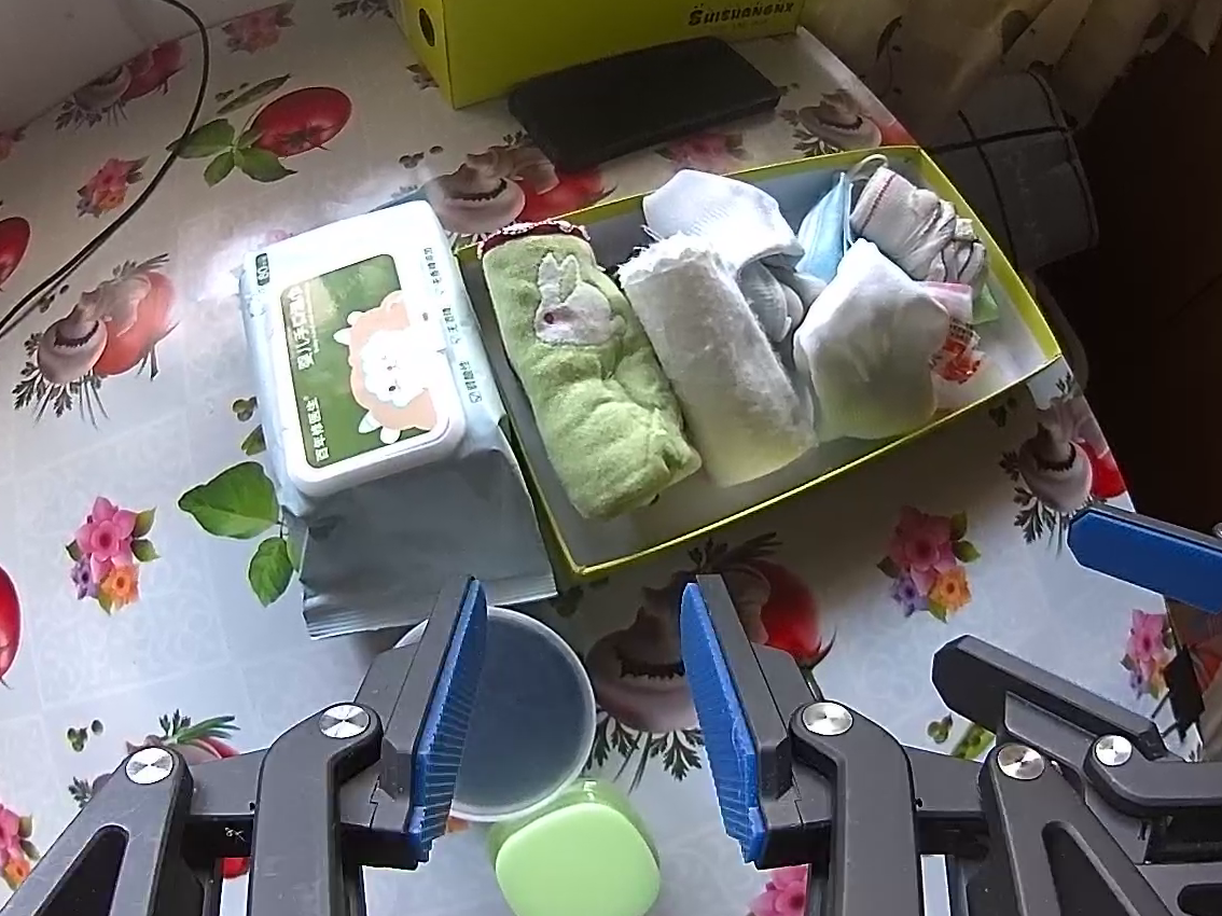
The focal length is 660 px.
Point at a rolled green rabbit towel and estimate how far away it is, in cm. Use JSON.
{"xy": [587, 366], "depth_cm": 24.0}
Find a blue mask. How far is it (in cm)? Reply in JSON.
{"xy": [823, 232], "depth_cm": 31.1}
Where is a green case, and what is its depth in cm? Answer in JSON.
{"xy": [575, 862], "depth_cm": 17.4}
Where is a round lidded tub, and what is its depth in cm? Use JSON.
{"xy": [523, 710], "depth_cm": 19.5}
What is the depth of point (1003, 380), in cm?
31.2
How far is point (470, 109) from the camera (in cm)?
37.0
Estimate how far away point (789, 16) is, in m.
0.409
